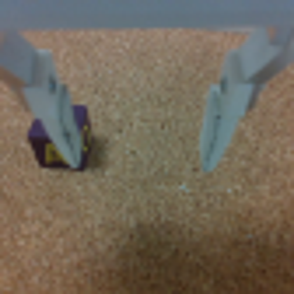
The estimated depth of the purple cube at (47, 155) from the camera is 26.5 cm.
